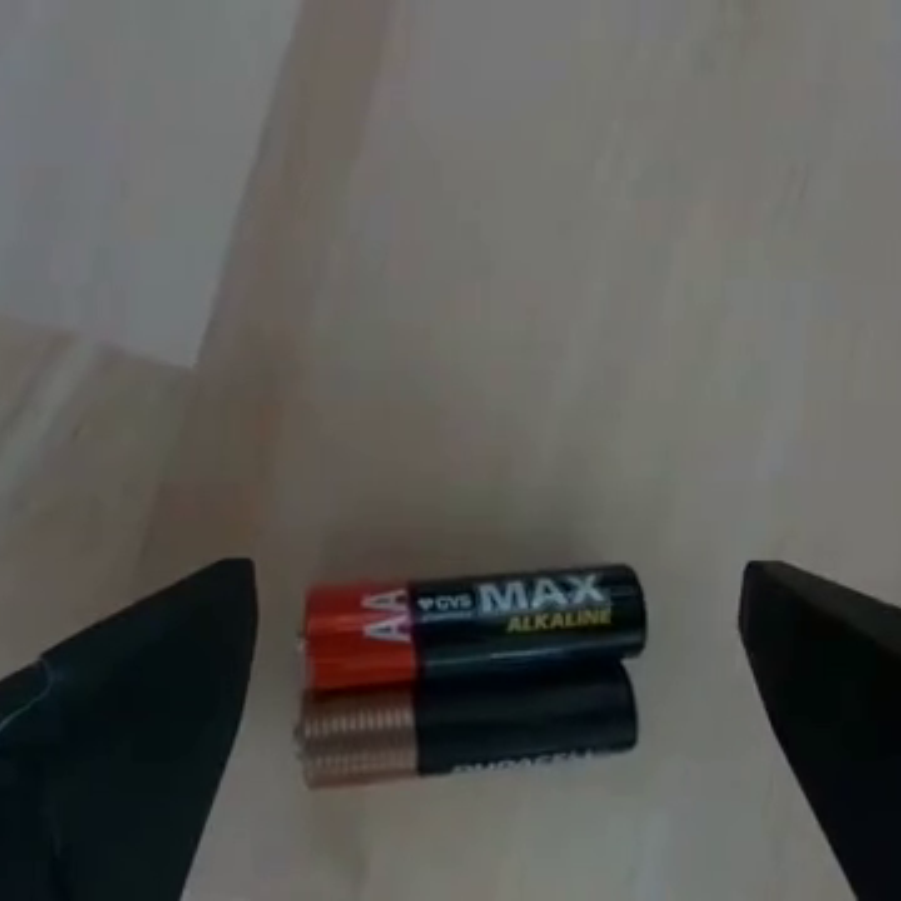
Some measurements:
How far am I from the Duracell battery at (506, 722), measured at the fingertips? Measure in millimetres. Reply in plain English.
Measured from the fingertips, the Duracell battery at (506, 722) is 19 millimetres away.
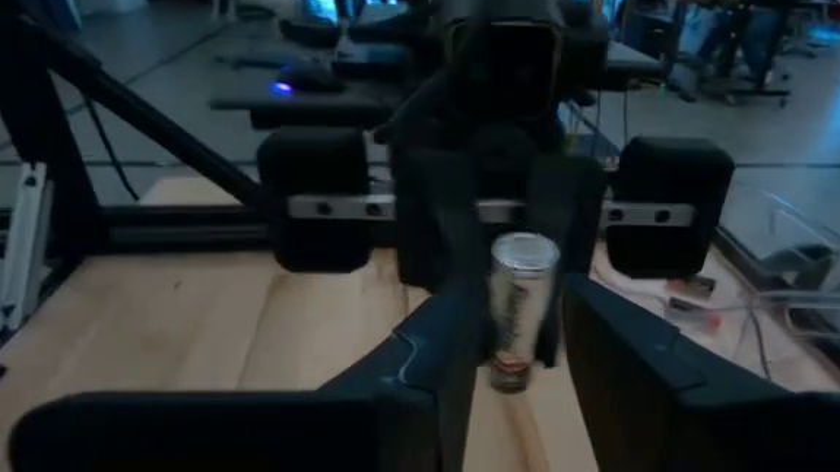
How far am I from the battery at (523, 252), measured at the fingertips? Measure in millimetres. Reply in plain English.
Measured from the fingertips, the battery is 9 millimetres away.
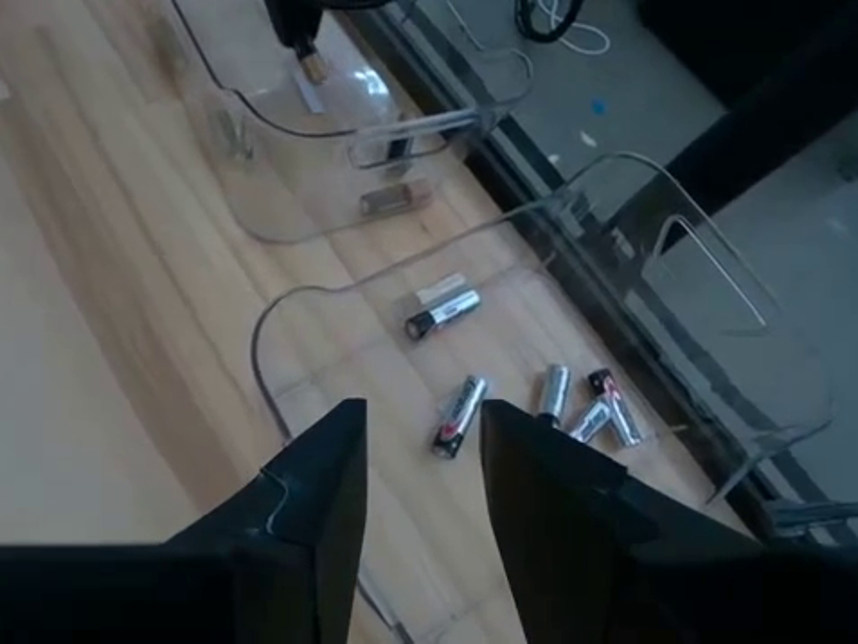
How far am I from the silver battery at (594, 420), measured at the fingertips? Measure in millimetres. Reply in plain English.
Measured from the fingertips, the silver battery at (594, 420) is 276 millimetres away.
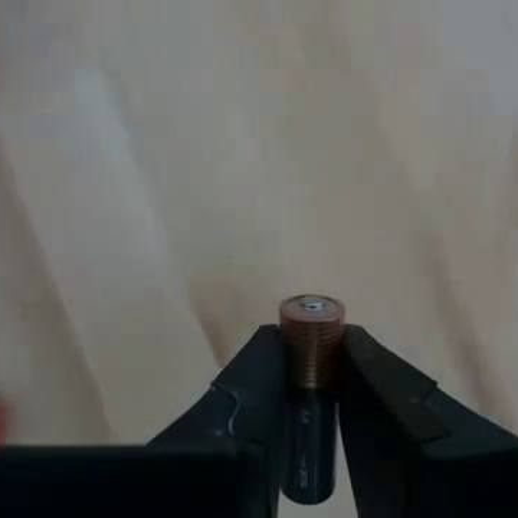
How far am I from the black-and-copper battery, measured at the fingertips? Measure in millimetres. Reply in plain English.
Measured from the fingertips, the black-and-copper battery is 16 millimetres away.
